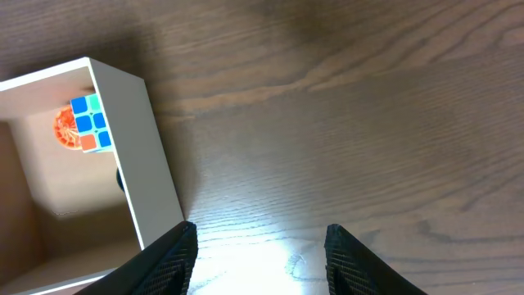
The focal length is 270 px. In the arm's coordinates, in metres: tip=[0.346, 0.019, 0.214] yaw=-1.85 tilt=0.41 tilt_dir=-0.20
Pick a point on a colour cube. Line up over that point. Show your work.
Colour cube: pixel (95, 140)
Where the gripper would land: (266, 172)
Offset right in the image: about -0.172 m
Offset up in the image: about 0.036 m
Image right, in the arm's axes = (cos(yaw), sin(yaw)) = (cos(-1.85), sin(-1.85)) = (-0.276, -0.961)
Image up, in the arm's axes = (-sin(yaw), cos(yaw)) = (0.961, -0.276)
Move = offset right * image right + offset up * image up = -0.172 * (-0.276, -0.961) + 0.036 * (0.961, -0.276) = (0.082, 0.155) m
New position = tip + move = (0.346, 0.019) + (0.082, 0.155) = (0.428, 0.174) m
Length of the move = sqrt(0.082^2 + 0.155^2) = 0.175 m
Already lined up (within 0.02 m)? 0.175 >= 0.02, so no
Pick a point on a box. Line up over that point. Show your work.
Box: pixel (77, 225)
Where the gripper would land: (266, 172)
Offset right in the image: about -0.237 m
Offset up in the image: about -0.071 m
Image right, in the arm's axes = (cos(yaw), sin(yaw)) = (cos(-1.85), sin(-1.85)) = (-0.276, -0.961)
Image up, in the arm's axes = (-sin(yaw), cos(yaw)) = (0.961, -0.276)
Move = offset right * image right + offset up * image up = -0.237 * (-0.276, -0.961) + (-0.071) * (0.961, -0.276) = (-0.003, 0.247) m
New position = tip + move = (0.346, 0.019) + (-0.003, 0.247) = (0.343, 0.266) m
Length of the move = sqrt((-0.003)^2 + 0.247^2) = 0.247 m
Already lined up (within 0.02 m)? 0.247 >= 0.02, so no
